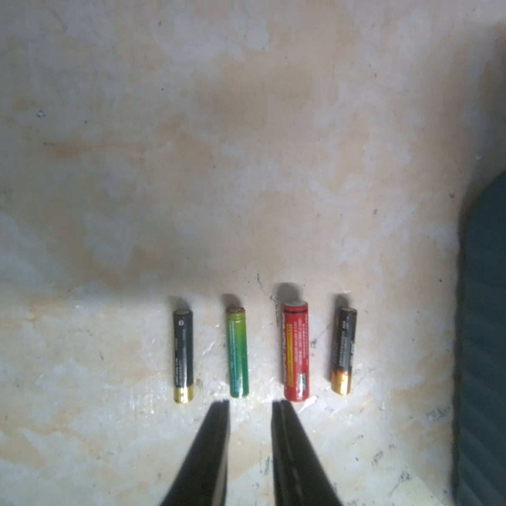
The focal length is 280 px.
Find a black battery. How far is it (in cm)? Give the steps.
Location: (183, 354)
Edge pixels: (182, 308), (184, 402)
Apparent size = √((184 − 182)² + (402 − 308)²) = 94 px
Physical size ≈ 4.5 cm
Distance from the camera = focal length × physical size / apparent size = 280 × 4.5 / 94 = 13.4 cm
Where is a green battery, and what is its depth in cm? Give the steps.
Location: (238, 352)
Edge pixels: (235, 305), (239, 397)
Apparent size = √((239 − 235)² + (397 − 305)²) = 92 px
Physical size ≈ 4.4 cm
Distance from the camera = focal length × physical size / apparent size = 280 × 4.4 / 92 = 13.4 cm
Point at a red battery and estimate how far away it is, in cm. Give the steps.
Location: (296, 350)
Edge pixels: (295, 303), (297, 402)
Apparent size = √((297 − 295)² + (402 − 303)²) = 99 px
Physical size ≈ 4.8 cm
Distance from the camera = focal length × physical size / apparent size = 280 × 4.8 / 99 = 13.6 cm
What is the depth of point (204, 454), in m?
0.071
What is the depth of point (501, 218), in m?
0.127
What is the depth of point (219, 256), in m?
0.145
